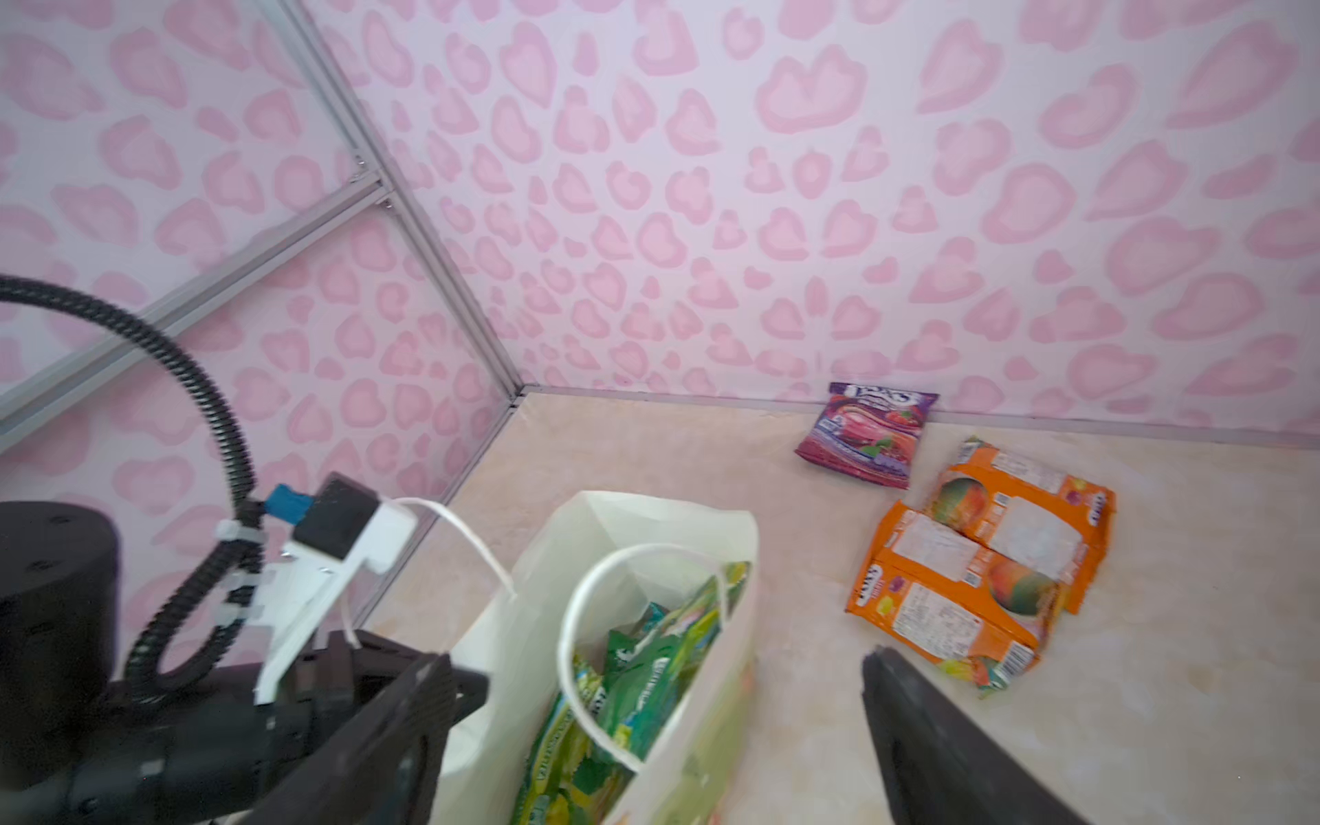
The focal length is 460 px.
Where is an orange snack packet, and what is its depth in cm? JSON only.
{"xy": [951, 597], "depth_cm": 42.2}
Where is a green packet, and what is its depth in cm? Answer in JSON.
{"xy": [648, 689], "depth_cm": 30.6}
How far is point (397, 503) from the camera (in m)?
0.23
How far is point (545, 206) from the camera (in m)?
0.64
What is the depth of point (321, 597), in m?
0.21
